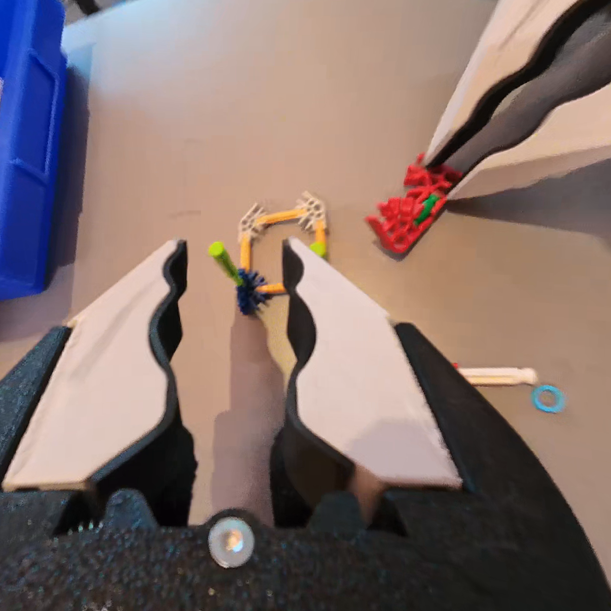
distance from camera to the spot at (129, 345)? 83 mm
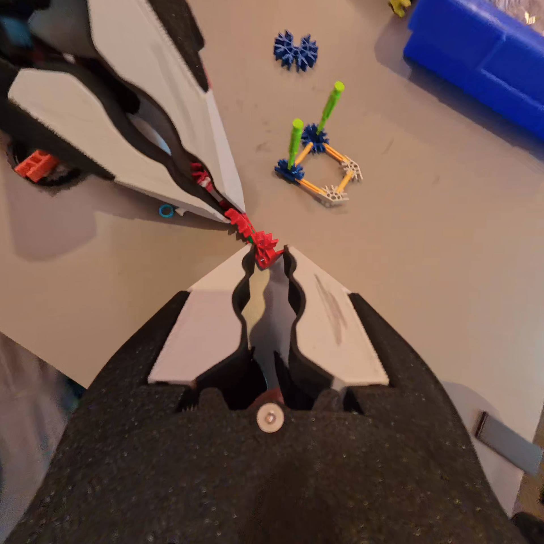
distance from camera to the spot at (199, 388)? 63 mm
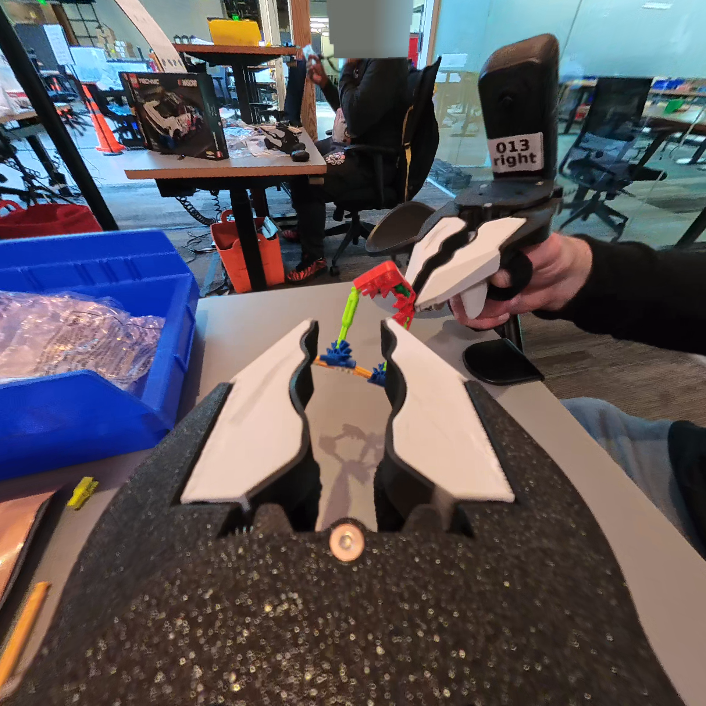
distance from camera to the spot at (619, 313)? 292 mm
